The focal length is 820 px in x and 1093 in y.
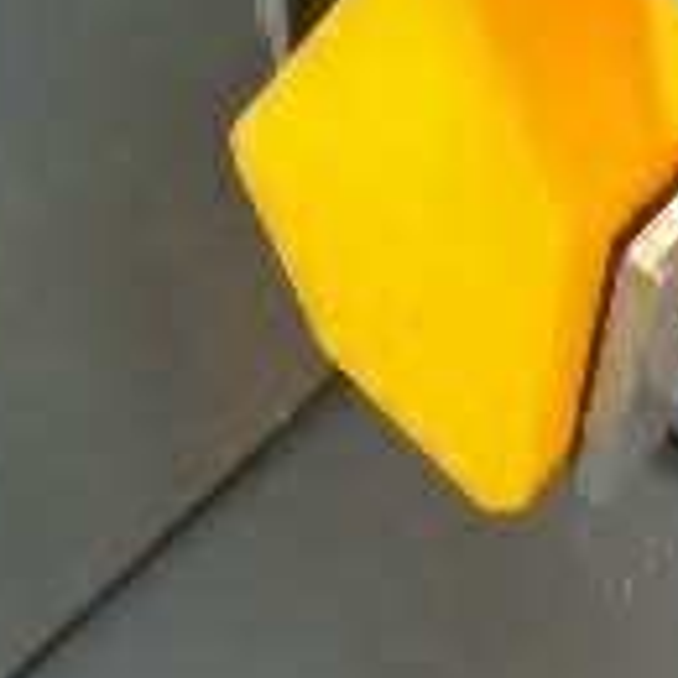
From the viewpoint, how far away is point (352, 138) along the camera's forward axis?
0.408 ft

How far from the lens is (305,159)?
134 millimetres

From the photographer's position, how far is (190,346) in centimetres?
31.0

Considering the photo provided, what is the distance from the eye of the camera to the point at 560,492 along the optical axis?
0.311 m

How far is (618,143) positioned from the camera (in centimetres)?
11.0

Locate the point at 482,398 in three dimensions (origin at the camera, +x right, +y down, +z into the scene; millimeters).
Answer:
(23, 7, 127)

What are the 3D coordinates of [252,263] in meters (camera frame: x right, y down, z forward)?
(-0.033, -0.021, 0.324)

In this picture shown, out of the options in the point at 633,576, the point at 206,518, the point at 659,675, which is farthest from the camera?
the point at 206,518

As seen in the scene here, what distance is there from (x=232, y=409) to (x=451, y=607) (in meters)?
0.101

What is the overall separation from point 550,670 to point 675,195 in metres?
0.192

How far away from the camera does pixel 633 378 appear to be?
0.377ft

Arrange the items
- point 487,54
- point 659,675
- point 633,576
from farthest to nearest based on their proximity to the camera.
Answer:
1. point 633,576
2. point 659,675
3. point 487,54

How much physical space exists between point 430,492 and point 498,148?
0.219m

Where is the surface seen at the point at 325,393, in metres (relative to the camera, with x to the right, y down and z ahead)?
(-0.005, 0.018, 0.343)

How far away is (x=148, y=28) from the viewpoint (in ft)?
1.012

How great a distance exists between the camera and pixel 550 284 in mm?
108

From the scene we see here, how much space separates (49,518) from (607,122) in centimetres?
23.1

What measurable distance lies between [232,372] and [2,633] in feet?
0.345

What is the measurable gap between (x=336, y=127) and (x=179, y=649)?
0.200m

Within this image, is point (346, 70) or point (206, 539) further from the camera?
point (206, 539)

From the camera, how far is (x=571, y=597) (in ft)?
0.941

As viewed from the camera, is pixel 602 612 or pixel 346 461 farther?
pixel 346 461

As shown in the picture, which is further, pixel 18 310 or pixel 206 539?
pixel 206 539
